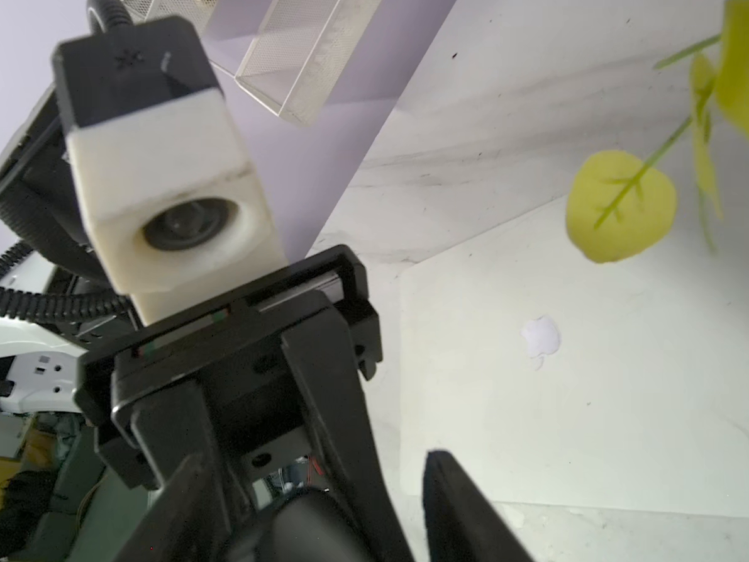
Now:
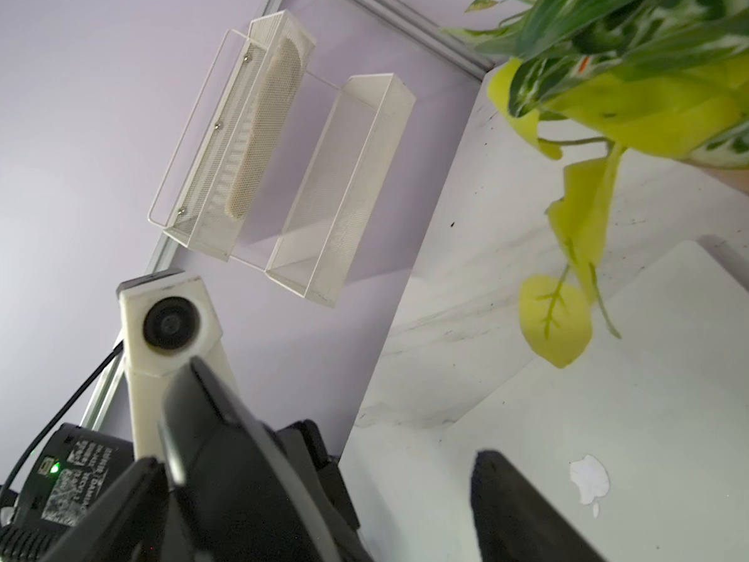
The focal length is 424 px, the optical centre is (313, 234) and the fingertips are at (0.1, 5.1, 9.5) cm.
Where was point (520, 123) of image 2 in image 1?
out of view
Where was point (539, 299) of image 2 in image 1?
[607, 182]
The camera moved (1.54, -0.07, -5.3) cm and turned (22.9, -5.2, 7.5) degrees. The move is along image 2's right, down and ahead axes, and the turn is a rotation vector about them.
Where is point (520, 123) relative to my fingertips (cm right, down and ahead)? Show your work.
In image 1: out of view, so can't triangulate
Depth by eye: about 17.8 cm
Right of the camera: about 8.7 cm
Down from the camera: about -4.3 cm
From the fingertips = (right, down, depth) - fingertips = (8.7, -4.3, 17.8) - (0.1, 5.1, 9.5) = (8.6, -9.4, 8.3) cm
Would closing now pinch that exact spot? no
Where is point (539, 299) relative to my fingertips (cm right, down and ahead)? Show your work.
In image 1: (607, 182)
Lens distortion: small
With the camera's turn undone = (607, 182) rotated by (-22.9, 5.2, -7.5) degrees = (674, 312)
Disparity in x = 674 - 539 = 135 px
Pixels from centre = 674 - 313 = 361 px
Depth = (focal length * move right - pixels from centre * move ahead) / disparity = (424 * 1.54 - 361 * (-5.3)) / 135 = (652.96 - (-1913.3)) / 135 = 2566.26 / 135 = 19.0 cm
Right of the camera: about 10.1 cm
Down from the camera: about 2.7 cm
From the fingertips = (right, down, depth) - fingertips = (10.1, 2.7, 19.0) - (0.1, 5.1, 9.5) = (10.0, -2.4, 9.5) cm
Would closing now pinch that exact spot? no
